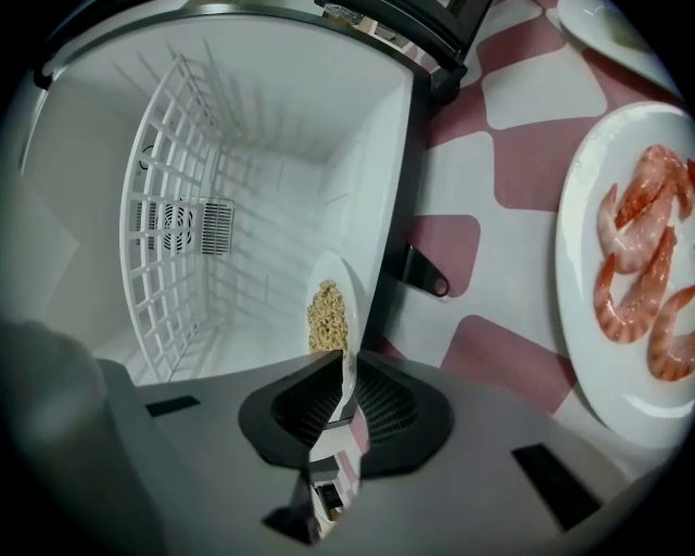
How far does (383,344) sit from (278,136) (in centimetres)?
34.1

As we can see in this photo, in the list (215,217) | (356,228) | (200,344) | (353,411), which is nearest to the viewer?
(356,228)

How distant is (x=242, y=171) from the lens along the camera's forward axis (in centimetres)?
22.5

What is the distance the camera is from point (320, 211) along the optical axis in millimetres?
249

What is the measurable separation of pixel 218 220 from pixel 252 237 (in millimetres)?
67

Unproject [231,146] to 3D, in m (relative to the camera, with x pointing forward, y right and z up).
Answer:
(0.203, -0.197, 0.219)

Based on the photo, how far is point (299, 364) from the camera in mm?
83

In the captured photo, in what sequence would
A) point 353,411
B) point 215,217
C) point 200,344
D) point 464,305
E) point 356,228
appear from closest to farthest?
point 464,305
point 356,228
point 353,411
point 200,344
point 215,217

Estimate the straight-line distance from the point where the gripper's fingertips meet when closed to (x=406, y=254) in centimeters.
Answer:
9.3

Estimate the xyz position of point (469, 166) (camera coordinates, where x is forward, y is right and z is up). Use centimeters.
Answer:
(9.9, 9.8, 8.6)

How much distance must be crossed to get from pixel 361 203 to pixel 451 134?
0.112 metres

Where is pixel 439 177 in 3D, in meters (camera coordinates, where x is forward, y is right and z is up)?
(0.127, 0.085, 0.089)

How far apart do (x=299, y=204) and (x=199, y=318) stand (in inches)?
11.23

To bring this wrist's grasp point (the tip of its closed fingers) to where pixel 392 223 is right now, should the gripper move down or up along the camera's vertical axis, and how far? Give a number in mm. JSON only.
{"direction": "up", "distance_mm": 92}

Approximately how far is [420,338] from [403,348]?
0.026 meters

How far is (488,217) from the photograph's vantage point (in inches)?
3.55

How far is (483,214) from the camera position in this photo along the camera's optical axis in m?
0.093

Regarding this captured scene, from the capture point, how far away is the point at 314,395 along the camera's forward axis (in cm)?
7.4

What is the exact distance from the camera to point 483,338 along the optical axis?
0.087m

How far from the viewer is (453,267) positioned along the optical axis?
115mm

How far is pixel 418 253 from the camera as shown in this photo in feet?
0.408

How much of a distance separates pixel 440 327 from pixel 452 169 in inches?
5.33

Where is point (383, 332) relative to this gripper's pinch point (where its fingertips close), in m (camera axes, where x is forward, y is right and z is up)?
(0.079, 0.050, -0.016)

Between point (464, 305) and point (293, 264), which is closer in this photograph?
point (464, 305)

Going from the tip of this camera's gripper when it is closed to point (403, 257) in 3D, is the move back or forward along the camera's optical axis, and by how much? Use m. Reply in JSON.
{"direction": "forward", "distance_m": 0.027}

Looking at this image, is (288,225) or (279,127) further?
(288,225)

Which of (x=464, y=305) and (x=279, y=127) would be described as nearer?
(x=464, y=305)
